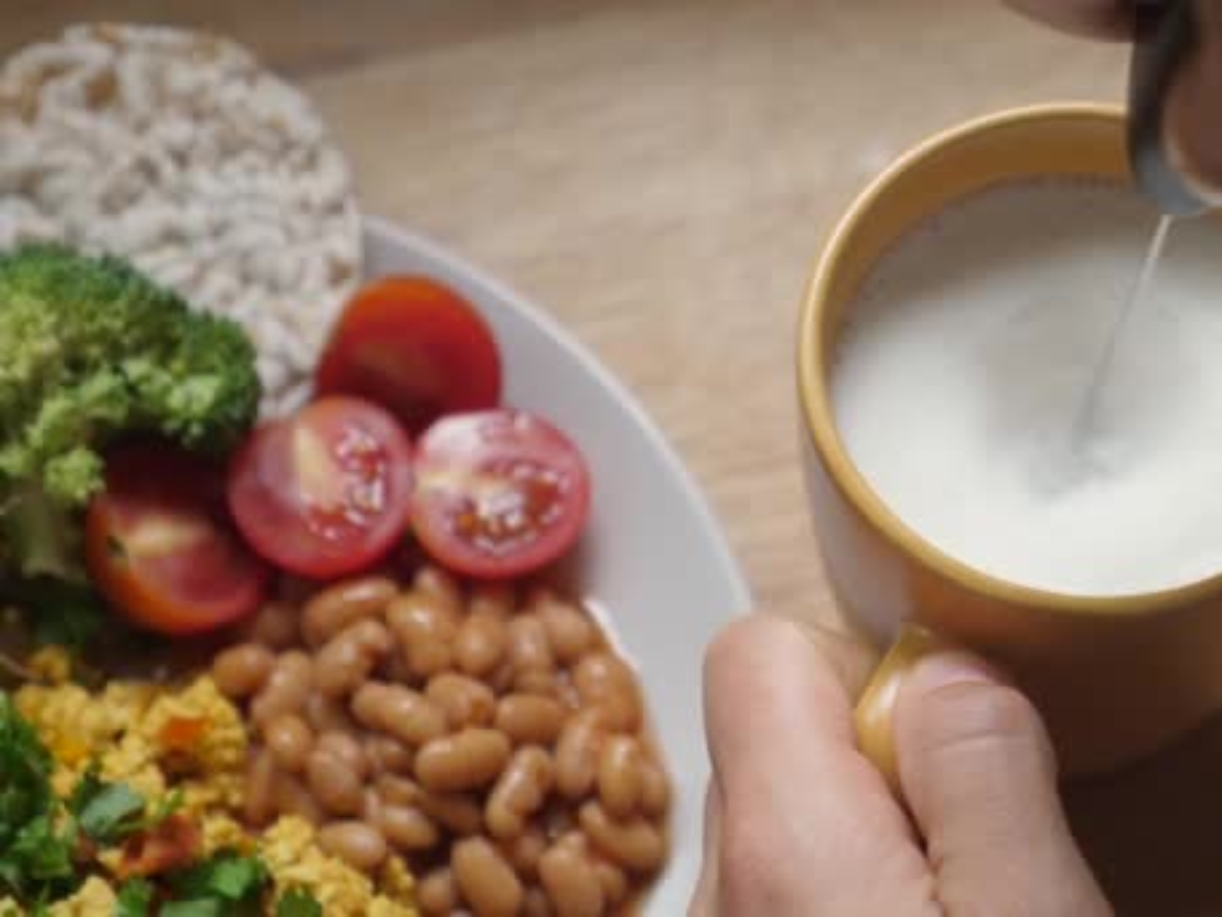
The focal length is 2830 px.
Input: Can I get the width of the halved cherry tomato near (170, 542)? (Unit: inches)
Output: 1.4 in
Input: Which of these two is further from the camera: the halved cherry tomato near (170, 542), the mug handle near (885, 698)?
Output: the halved cherry tomato
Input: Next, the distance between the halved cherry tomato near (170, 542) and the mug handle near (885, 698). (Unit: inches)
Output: 6.0 in
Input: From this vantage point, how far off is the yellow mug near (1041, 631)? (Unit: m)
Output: 0.389 m
